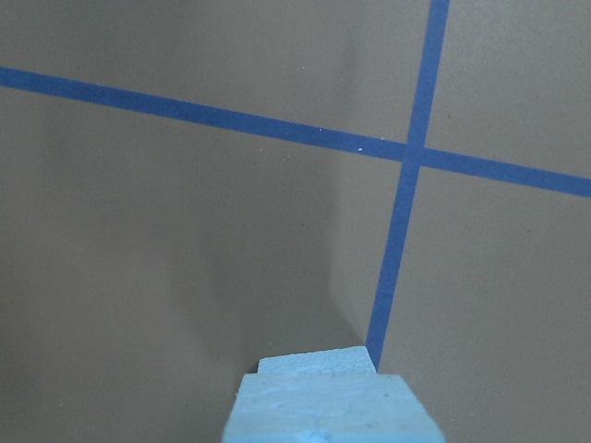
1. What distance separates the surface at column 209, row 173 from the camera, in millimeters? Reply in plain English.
The surface at column 209, row 173 lies at roughly 232 mm from the camera.
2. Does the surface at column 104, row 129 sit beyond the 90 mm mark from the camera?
yes
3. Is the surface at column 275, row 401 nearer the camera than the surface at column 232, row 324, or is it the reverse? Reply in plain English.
Of the two, the surface at column 275, row 401 and the surface at column 232, row 324, the one nearest the camera is the surface at column 275, row 401.
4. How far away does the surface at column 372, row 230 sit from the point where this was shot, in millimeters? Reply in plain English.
The distance between the lens and the surface at column 372, row 230 is 236 mm.
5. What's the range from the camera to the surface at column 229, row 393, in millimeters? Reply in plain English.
Along the camera's viewing axis, the surface at column 229, row 393 is 241 mm out.
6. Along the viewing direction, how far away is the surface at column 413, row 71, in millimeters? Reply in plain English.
The camera sees the surface at column 413, row 71 at a depth of 230 mm.
